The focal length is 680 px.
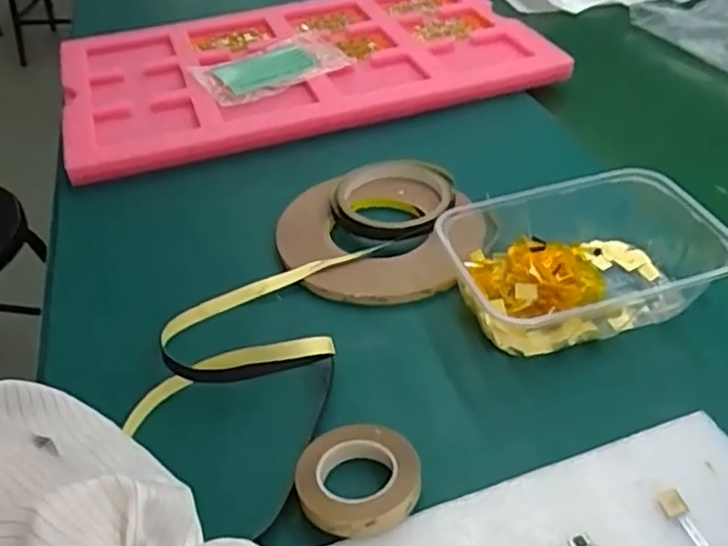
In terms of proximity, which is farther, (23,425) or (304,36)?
(304,36)

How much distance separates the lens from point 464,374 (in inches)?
16.31

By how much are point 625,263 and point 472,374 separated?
14.6 centimetres

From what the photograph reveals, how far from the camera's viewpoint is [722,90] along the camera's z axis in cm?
75.8

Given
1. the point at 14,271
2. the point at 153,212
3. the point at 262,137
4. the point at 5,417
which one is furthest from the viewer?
the point at 14,271

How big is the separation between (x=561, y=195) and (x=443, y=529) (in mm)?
249

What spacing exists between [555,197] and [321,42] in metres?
0.397

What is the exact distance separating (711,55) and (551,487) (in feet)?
1.925

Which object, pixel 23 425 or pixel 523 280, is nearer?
pixel 23 425

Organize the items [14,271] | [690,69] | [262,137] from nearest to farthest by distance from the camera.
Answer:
[262,137]
[690,69]
[14,271]

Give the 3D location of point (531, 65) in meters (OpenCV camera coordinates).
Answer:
(0.164, -0.203, 0.675)

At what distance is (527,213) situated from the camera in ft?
1.593

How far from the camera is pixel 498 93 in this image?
677 mm

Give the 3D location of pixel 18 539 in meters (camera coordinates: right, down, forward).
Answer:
(-0.128, 0.099, 0.249)

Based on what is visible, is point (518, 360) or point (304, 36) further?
point (304, 36)

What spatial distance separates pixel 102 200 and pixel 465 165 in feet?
1.131

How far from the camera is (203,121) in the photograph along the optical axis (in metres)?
0.633

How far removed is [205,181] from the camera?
60.0cm

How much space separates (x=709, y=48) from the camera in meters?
0.739

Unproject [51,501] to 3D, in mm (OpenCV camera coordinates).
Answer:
(-118, 86, 252)

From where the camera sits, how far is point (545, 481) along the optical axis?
0.345 metres

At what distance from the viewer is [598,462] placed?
352mm

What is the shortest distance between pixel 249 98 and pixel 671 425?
0.478 meters
